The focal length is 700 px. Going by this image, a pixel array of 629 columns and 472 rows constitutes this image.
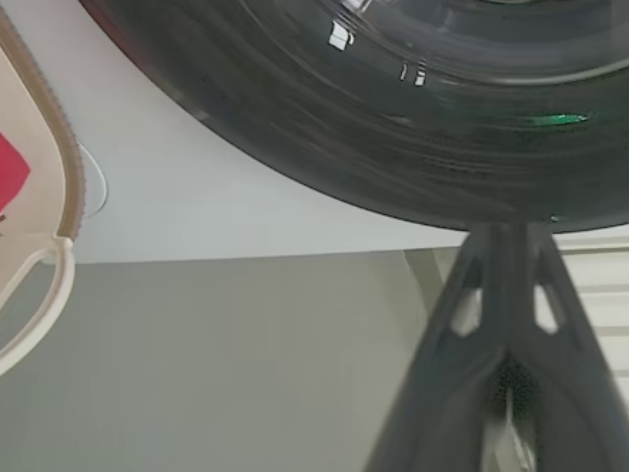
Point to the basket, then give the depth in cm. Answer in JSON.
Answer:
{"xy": [66, 157], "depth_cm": 50.0}

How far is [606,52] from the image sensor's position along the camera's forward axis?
38.3 cm

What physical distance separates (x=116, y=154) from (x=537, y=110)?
273 millimetres

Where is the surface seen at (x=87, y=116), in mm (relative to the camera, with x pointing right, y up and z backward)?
(-137, 76, -480)

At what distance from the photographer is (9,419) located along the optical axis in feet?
2.299

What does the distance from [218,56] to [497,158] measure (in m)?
0.173

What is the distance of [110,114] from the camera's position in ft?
1.554

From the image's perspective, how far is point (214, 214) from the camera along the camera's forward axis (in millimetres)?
500

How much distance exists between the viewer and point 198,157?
47.4 cm

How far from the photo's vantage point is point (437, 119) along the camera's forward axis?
43.0 cm

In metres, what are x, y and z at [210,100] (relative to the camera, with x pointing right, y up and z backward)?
(-0.057, 0.078, -0.420)

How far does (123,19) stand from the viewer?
0.399 metres

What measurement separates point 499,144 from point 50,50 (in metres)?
0.275

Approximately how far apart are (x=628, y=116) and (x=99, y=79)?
32.2cm

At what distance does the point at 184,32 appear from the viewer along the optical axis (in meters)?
0.401
